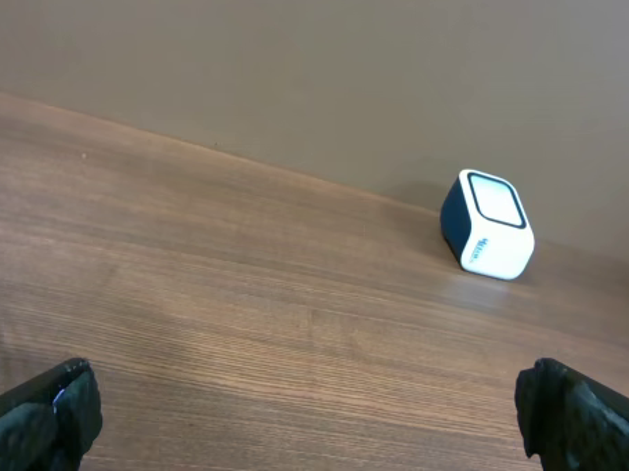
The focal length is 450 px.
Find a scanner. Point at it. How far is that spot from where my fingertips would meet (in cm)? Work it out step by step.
Where the fingertips would meet: pixel (311, 382), depth ≈ 9.5 cm
Scanner: pixel (490, 223), depth ≈ 53.0 cm
Forward = object depth - fingertip depth = 53.0 - 9.5 = 43.5 cm
Right of the fingertips ≈ 20.7 cm
Down from the fingertips ≈ -3.4 cm
Straight-line distance = √(forward² + right² + down²) = √(43.5² + 20.7² + (-3.4)²) = 48.3 cm
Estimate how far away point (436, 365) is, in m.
0.38
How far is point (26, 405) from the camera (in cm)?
7.3
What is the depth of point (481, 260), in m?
0.54
